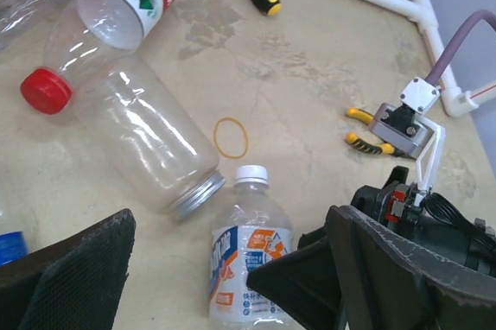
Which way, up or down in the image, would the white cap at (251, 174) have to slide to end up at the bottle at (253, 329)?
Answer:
down
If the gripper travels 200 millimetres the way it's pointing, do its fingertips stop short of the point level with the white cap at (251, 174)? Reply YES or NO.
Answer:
NO
